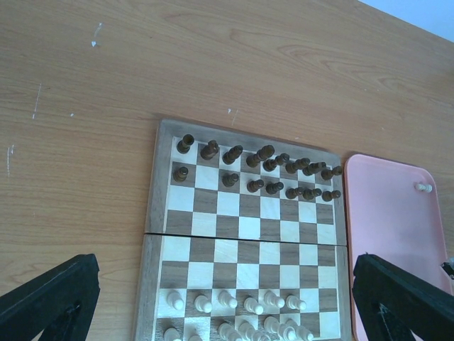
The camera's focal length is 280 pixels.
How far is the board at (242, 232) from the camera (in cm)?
35.5
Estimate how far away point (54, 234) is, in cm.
30.1
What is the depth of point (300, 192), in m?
0.385
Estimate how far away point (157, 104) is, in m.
0.380
